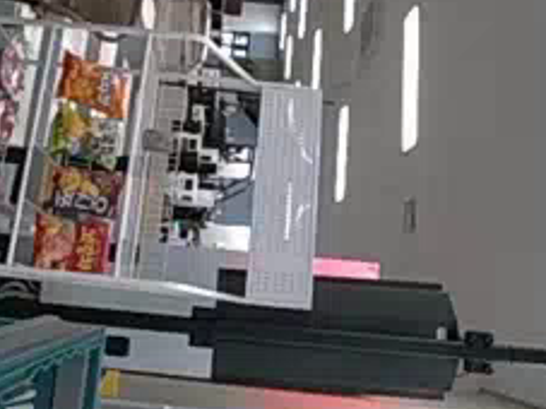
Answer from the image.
Comparing pixel column 171, row 350 with pixel column 330, row 357, the object at greater depth is pixel column 171, row 350.
Measured from the camera, the closer of pixel column 191, row 268 and pixel column 453, row 15 is pixel column 191, row 268.
Measured point to point, pixel column 402, row 97 and pixel column 171, row 350 are 3.44 metres apart.
The segment joining pixel column 191, row 268 and pixel column 260, row 172 has a length of 0.80 metres.
Seen from the camera, pixel column 260, row 172 lies at a depth of 1.62 metres.
Pixel column 417, row 140 is at a depth of 4.38 metres.
The straight-line distance between pixel column 330, row 357 and pixel column 453, row 15 is 3.28 metres.
